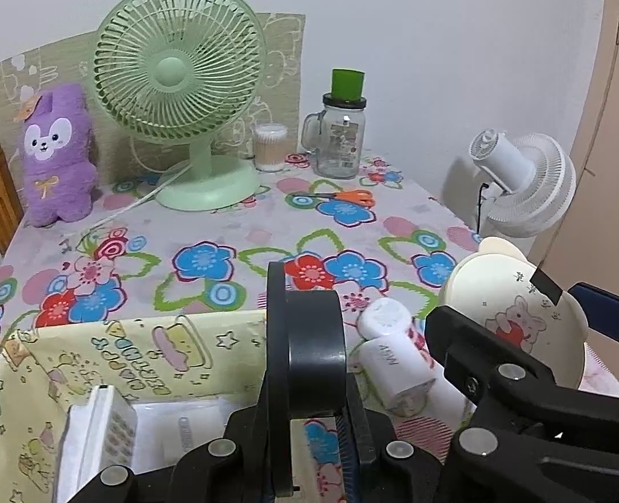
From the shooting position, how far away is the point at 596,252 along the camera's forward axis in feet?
3.181

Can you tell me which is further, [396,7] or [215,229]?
[396,7]

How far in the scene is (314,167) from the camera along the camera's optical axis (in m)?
0.641

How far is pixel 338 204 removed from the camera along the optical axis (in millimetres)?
531

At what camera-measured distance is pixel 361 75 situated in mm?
512

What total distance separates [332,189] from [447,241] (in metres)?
0.204

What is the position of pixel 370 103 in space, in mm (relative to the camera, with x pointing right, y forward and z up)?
(129, 700, 319)

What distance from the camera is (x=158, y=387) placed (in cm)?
22.5

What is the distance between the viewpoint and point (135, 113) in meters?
0.367

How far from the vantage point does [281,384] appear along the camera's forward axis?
0.250 ft

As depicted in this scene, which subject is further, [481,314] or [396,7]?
[396,7]

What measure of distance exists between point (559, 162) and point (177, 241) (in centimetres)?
82.2

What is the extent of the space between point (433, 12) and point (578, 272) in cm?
106.5

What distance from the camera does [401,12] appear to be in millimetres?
588

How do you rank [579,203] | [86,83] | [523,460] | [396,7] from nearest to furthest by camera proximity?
[523,460] < [86,83] < [396,7] < [579,203]

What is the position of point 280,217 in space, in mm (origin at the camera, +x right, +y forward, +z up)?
(-41, 491, 47)

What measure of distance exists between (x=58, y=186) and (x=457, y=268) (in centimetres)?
54.2

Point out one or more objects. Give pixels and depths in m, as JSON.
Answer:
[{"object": "white remote", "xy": [96, 440], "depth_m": 0.171}, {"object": "white fan", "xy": [525, 182], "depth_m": 0.730}, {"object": "green fan", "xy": [187, 85], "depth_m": 0.352}, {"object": "black tape roll", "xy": [310, 348], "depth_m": 0.095}, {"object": "yellow fabric basket", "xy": [16, 406], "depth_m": 0.156}]
